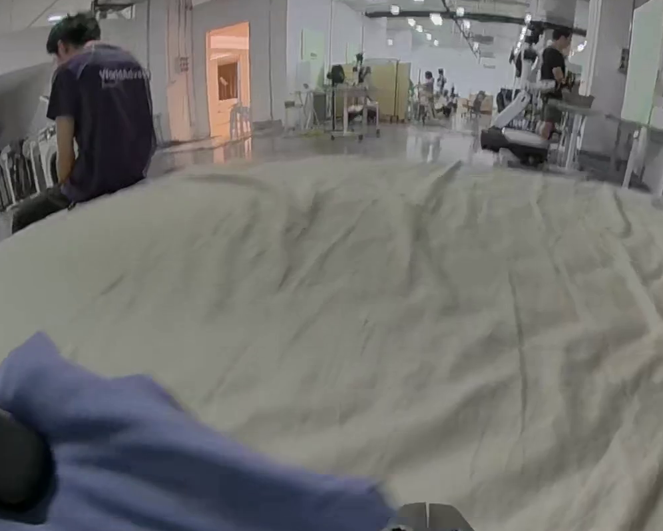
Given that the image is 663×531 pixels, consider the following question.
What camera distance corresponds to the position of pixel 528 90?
3.259m

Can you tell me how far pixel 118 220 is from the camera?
0.720 m

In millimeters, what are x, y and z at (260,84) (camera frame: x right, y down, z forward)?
(-1454, -3372, 6699)

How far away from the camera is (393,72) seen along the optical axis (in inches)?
249.28

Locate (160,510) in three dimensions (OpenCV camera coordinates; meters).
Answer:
(-0.097, 0.117, 0.159)

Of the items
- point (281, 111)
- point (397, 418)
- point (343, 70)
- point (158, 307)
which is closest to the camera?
point (397, 418)

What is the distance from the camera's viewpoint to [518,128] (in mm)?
3565

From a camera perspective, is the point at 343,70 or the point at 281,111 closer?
the point at 343,70

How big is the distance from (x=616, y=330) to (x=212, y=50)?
8289mm

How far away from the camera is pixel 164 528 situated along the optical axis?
15.1cm

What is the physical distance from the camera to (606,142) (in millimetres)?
4005

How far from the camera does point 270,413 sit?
0.220 meters

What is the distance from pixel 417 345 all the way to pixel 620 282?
26.4 cm

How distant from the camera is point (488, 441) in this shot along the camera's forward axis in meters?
0.181

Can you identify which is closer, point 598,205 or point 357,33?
point 598,205

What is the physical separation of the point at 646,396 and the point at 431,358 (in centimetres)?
16.2

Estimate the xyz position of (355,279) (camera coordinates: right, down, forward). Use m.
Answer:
(0.023, 0.013, 0.364)

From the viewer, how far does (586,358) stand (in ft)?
0.753

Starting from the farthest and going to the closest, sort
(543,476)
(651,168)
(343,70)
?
(343,70) > (651,168) > (543,476)

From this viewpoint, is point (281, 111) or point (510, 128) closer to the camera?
point (510, 128)

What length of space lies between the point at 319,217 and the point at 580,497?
46.7 centimetres

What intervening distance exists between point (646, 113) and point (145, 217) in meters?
3.981

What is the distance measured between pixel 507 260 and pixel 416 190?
0.305m
